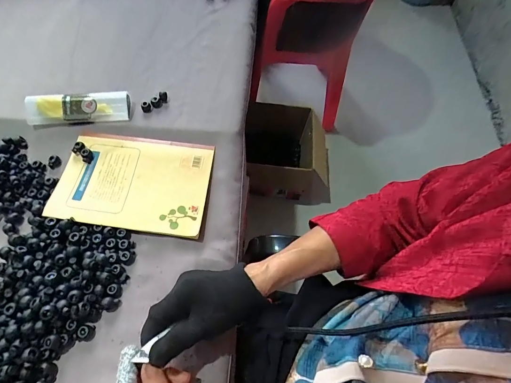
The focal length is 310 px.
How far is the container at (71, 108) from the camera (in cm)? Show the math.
Opposite edges: (25, 111), (131, 106)
Real size ≈ 16.0 cm
Apparent size = sqrt((131 - 25)^2 + (111 - 106)^2) = 106 px
Distance from the camera = focal length * real size / apparent size = 310 * 16.0 / 106 = 46.8 cm
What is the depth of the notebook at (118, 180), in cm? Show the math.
Opposite edges: (59, 178), (207, 197)
Real size ≈ 20.6 cm
Apparent size = sqrt((207 - 59)^2 + (197 - 178)^2) = 149 px
Distance from the camera = focal length * real size / apparent size = 310 * 20.6 / 149 = 42.9 cm
